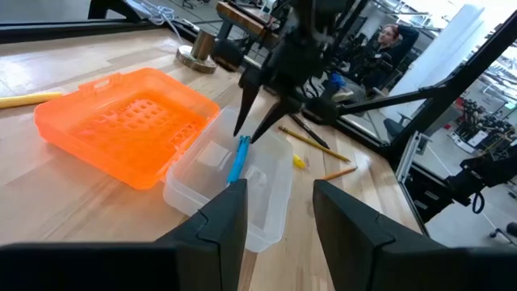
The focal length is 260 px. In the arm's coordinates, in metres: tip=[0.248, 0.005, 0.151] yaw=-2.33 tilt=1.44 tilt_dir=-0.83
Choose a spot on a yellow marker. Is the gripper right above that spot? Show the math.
Yellow marker: at (13, 101)
Going straight down, the gripper lands: below the image
Offset right in the image ≈ -0.233 m
Offset up in the image ≈ 0.179 m
Image right, in the arm's axes = (cos(yaw), sin(yaw)) = (cos(-2.33), sin(-2.33)) = (-0.688, -0.725)
Image up, in the arm's axes = (-sin(yaw), cos(yaw)) = (0.725, -0.688)
Move = offset right · image right + offset up · image up = -0.233 · (-0.688, -0.725) + 0.179 · (0.725, -0.688) = (0.290, 0.046) m
New position = tip + move = (0.248, 0.005) + (0.290, 0.046) = (0.538, 0.051) m
Length of the move = √(0.290² + 0.046²) = 0.294 m
Lined up (within 0.02 m)? 0.294 ≥ 0.02, so no
